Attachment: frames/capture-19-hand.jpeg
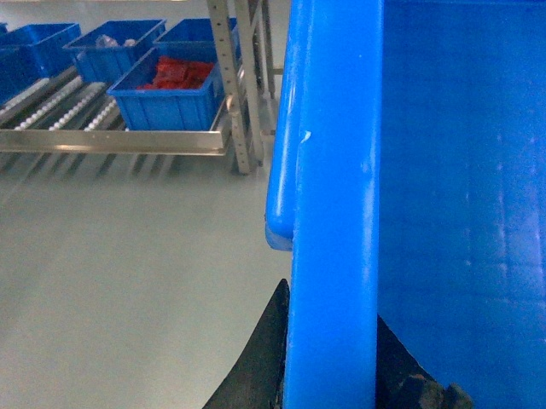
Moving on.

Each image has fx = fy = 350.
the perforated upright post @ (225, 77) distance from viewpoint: 120.4 cm
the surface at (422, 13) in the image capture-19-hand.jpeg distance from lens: 24.8 cm
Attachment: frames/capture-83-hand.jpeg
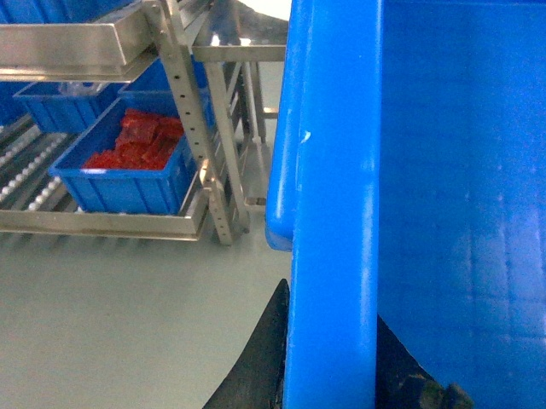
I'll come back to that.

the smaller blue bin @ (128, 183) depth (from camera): 96.3 cm
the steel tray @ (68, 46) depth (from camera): 63.4 cm
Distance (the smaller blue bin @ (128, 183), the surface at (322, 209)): 100.0 cm
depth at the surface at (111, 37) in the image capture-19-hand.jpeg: 182.9 cm
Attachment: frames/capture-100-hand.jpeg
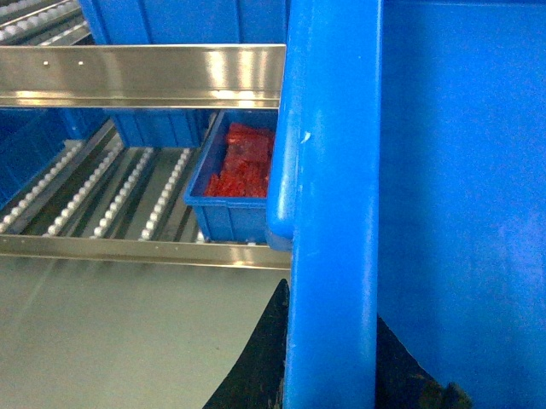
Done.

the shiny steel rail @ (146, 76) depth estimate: 56.7 cm
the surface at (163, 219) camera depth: 106.5 cm
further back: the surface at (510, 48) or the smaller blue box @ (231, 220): The smaller blue box @ (231, 220)
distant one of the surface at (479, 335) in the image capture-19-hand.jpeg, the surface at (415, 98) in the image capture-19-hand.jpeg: The surface at (415, 98) in the image capture-19-hand.jpeg
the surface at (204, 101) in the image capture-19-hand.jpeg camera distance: 119.0 cm
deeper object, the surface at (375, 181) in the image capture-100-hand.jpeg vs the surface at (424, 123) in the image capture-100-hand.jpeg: The surface at (424, 123) in the image capture-100-hand.jpeg
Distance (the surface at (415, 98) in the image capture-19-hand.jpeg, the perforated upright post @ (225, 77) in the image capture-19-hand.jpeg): 108.4 cm
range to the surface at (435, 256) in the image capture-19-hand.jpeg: 21.5 cm
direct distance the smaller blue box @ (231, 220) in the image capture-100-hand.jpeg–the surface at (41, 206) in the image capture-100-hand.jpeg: 68.7 cm
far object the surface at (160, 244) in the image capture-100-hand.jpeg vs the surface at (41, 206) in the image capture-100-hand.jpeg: The surface at (41, 206) in the image capture-100-hand.jpeg
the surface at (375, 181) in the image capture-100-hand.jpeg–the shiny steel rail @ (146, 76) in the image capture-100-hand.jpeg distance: 59.7 cm
